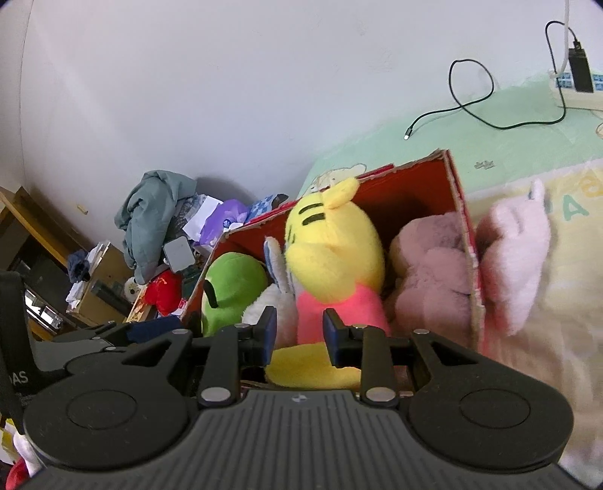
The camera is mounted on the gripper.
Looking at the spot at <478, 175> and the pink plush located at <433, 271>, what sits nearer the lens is the pink plush located at <433, 271>.
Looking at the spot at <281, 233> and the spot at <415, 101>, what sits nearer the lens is the spot at <281, 233>.
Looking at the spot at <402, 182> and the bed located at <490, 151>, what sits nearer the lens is the spot at <402, 182>.
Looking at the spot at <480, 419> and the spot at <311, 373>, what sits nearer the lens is the spot at <480, 419>.
